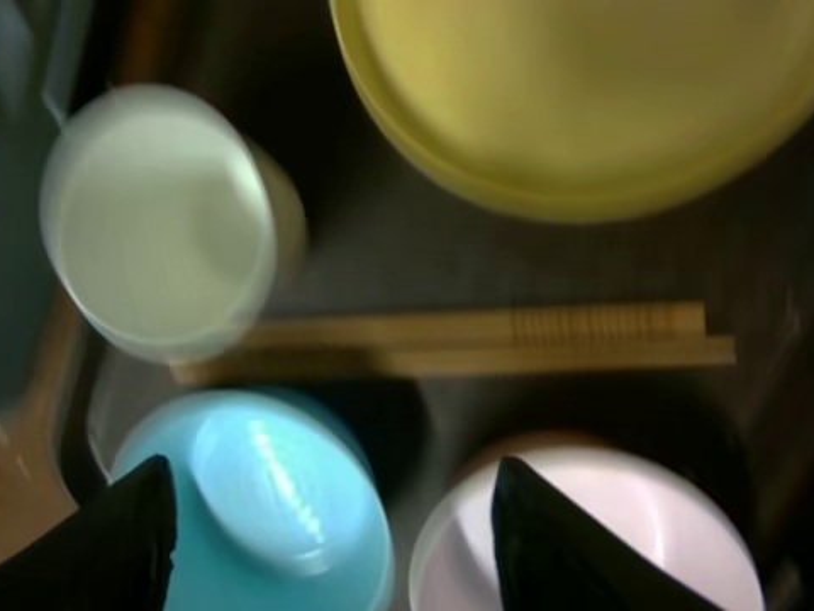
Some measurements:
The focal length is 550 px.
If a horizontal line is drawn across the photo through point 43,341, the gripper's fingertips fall below it.
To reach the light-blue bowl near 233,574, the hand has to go left.
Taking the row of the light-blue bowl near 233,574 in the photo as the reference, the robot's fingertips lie above it.
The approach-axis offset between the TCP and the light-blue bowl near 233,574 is 0.117 m.
